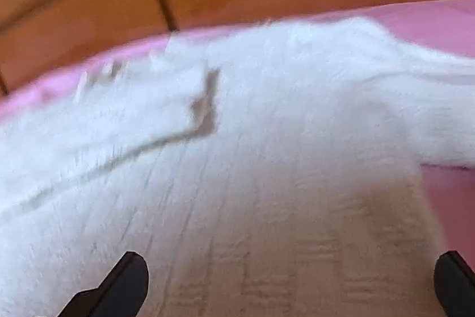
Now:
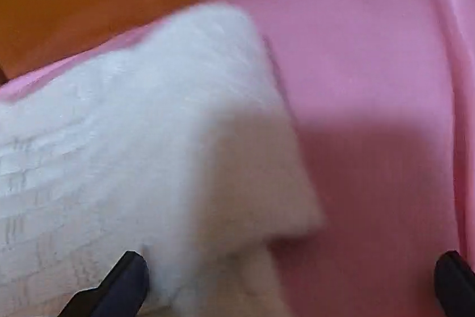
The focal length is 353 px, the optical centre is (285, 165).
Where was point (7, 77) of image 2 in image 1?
[178, 28]
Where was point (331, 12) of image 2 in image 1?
out of view
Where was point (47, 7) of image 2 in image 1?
out of view
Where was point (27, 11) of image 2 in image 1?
out of view
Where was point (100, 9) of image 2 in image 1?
out of view
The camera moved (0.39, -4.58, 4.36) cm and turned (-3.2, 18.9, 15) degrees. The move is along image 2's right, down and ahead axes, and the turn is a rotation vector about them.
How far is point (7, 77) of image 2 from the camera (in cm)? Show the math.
In image 1: (178, 28)
Lens distortion: too large to triangulate
Depth by eye ≈ 35.5 cm
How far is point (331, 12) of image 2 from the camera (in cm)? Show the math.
In image 1: out of view, so can't triangulate
Depth by eye ≈ 29.5 cm
